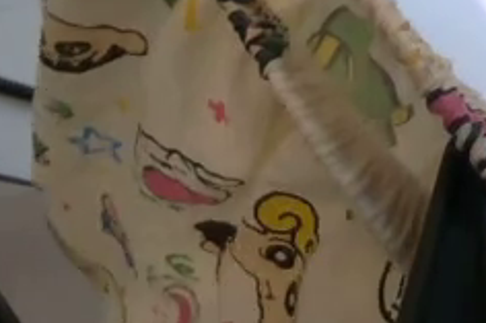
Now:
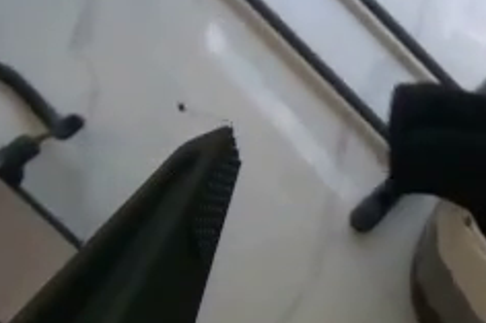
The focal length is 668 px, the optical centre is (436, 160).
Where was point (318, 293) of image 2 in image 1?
out of view
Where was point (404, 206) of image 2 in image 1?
hidden
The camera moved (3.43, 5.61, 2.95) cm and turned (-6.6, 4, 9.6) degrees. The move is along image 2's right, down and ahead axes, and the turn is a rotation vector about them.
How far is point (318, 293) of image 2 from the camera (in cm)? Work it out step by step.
Match in image 1: out of view, so can't triangulate
Estimated depth: about 96.0 cm
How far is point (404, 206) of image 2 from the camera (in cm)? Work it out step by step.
Match in image 1: hidden, so can't triangulate
Estimated depth: about 104.2 cm
